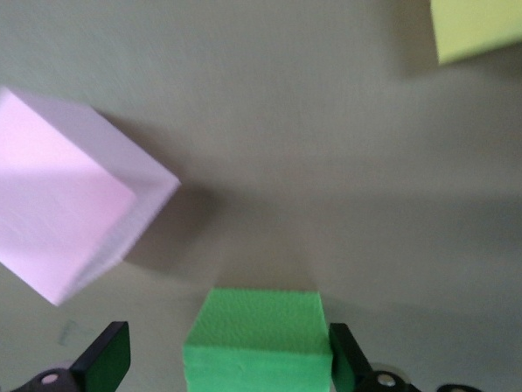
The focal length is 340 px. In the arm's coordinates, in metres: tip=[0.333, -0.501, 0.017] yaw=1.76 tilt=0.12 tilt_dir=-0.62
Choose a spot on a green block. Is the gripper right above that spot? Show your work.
Green block: at (258, 356)
Going straight down, the gripper lands at: (228, 341)
Error right in the picture ≈ 0.016 m
Error up in the picture ≈ 0.010 m (measured parallel to the ground, though from here the point appears below the landing spot)
Picture right, in the arm's axes = (cos(yaw), sin(yaw)) = (cos(1.76), sin(1.76)) = (-0.188, 0.982)
Picture up, in the arm's axes = (-sin(yaw), cos(yaw)) = (-0.982, -0.188)
Move = error right × picture right + error up × picture up = 0.016 × (-0.188, 0.982) + 0.010 × (-0.982, -0.188) = (-0.013, 0.014) m
New position = tip + move = (0.333, -0.501) + (-0.013, 0.014) = (0.320, -0.487) m
Distance to move = √((-0.013)² + 0.014²) = 0.019 m
Lined up (within 0.02 m)? 0.019 < 0.02, so yes
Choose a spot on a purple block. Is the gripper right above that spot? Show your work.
Purple block: at (66, 192)
Going straight down, the gripper lands at: (228, 341)
Error right in the picture ≈ -0.054 m
Error up in the picture ≈ 0.076 m
Picture right, in the arm's axes = (cos(yaw), sin(yaw)) = (cos(1.76), sin(1.76)) = (-0.188, 0.982)
Picture up, in the arm's axes = (-sin(yaw), cos(yaw)) = (-0.982, -0.188)
Move = error right × picture right + error up × picture up = -0.054 × (-0.188, 0.982) + 0.076 × (-0.982, -0.188) = (-0.064, -0.067) m
New position = tip + move = (0.333, -0.501) + (-0.064, -0.067) = (0.269, -0.568) m
Distance to move = √((-0.064)² + (-0.067)²) = 0.093 m
Lined up (within 0.02 m)? 0.093 ≥ 0.02, so no
